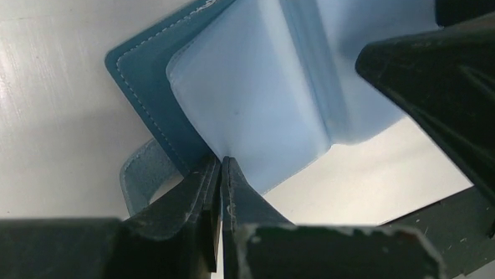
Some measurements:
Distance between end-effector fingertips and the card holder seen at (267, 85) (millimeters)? Approximately 39 mm.
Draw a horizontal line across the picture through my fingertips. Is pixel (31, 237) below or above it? Below.
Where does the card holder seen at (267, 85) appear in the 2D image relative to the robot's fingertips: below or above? Above.
